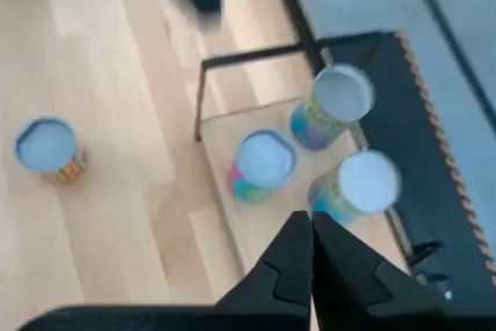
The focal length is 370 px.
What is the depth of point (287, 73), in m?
0.568
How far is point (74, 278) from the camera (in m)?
0.428
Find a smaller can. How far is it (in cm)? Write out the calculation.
Position in the image: (50, 152)
Edge pixels: (39, 172), (69, 126)
Size in the image = √((69 − 39)² + (172 − 126)²) = 55 px
Real size ≈ 6.0 cm
Distance from the camera = focal length × real size / size in the image = 370 × 6.0 / 55 = 40.4 cm
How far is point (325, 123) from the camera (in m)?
0.421
